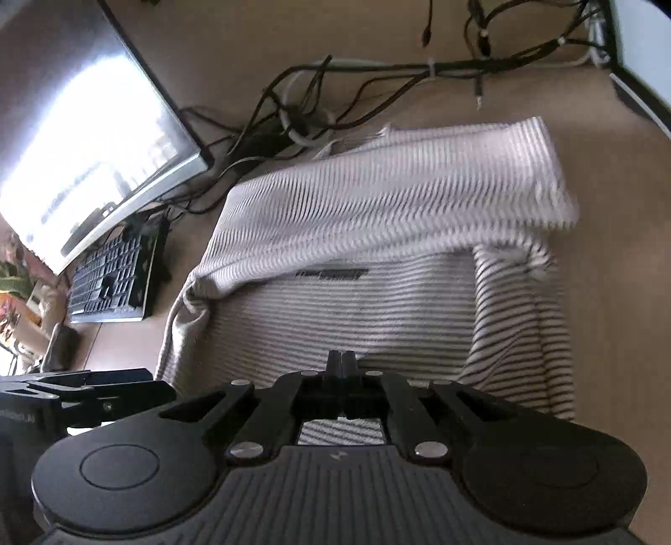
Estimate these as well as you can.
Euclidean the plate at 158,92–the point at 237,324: Not found.
the point at 524,387 camera range: 10.9 cm.
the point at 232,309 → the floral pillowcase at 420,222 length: Not in this picture.
pixel of the small dark label: 331,275
